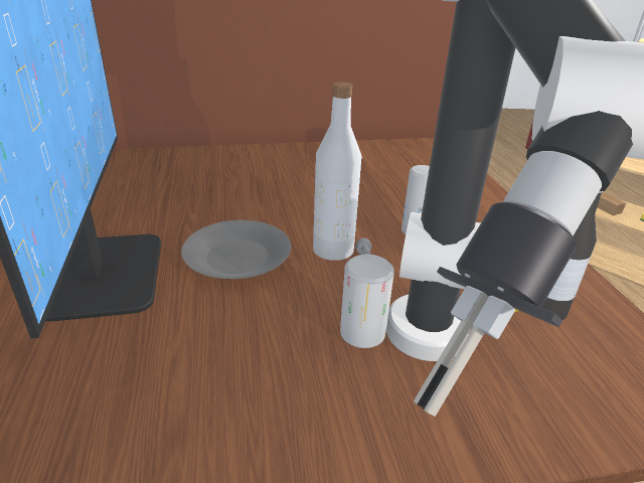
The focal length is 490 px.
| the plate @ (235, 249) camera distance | 89.9 cm |
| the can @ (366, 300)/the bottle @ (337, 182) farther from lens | the bottle |
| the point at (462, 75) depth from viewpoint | 51.5 cm |
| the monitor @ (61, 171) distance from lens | 63.0 cm |
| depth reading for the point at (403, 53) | 129.8 cm |
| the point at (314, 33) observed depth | 123.0 cm |
